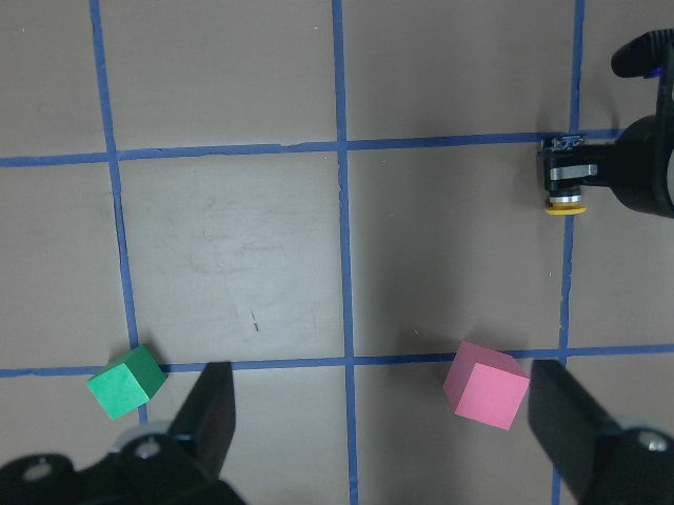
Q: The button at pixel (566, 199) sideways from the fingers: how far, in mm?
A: Around 199 millimeters to the right.
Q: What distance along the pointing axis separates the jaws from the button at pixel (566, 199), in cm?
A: 34.5 centimeters along the approach axis.
